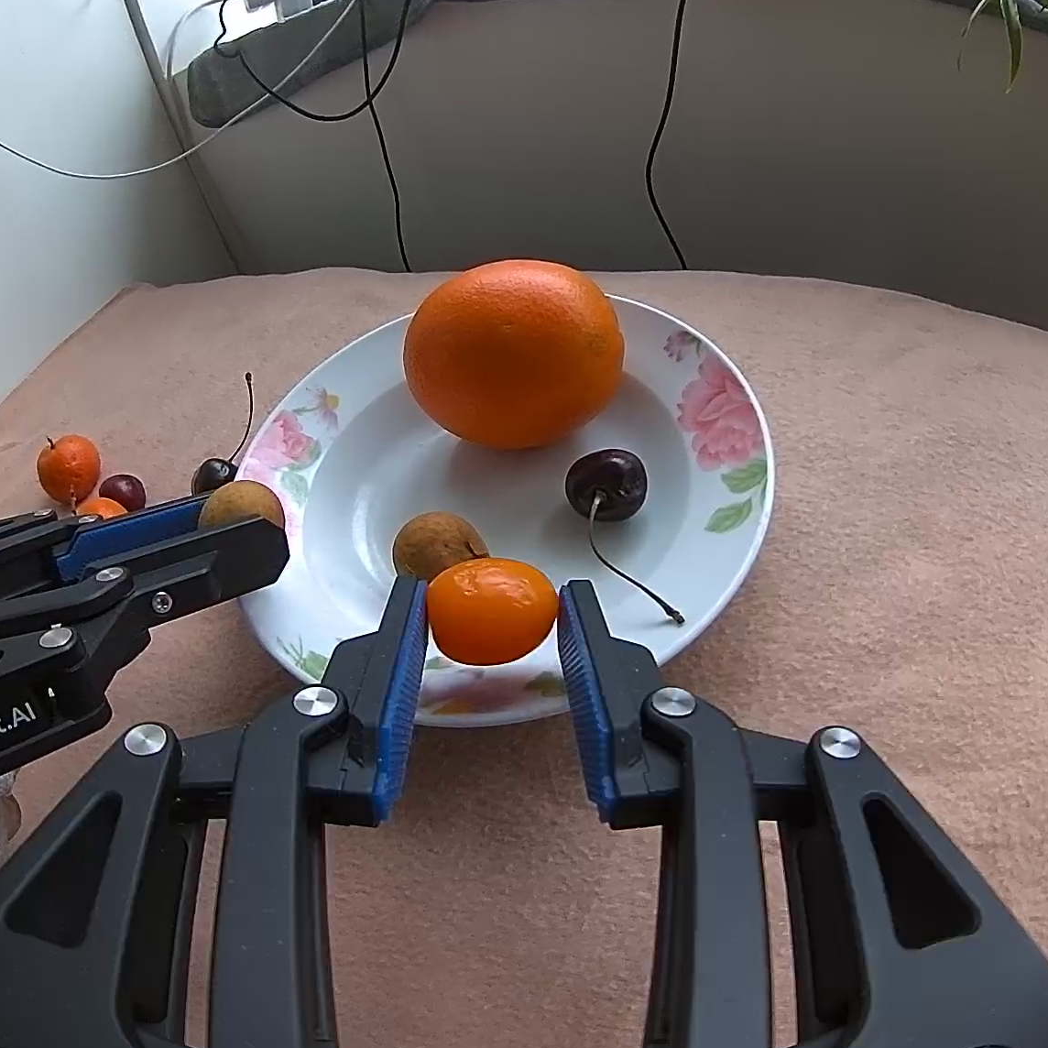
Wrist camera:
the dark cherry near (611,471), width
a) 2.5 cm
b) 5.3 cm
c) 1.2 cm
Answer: a)
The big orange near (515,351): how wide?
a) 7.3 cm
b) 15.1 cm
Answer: a)
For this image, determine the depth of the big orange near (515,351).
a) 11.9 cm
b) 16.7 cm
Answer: b)
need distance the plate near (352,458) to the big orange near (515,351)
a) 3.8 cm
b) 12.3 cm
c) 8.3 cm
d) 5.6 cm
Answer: c)
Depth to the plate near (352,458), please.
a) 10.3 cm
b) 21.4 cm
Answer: b)
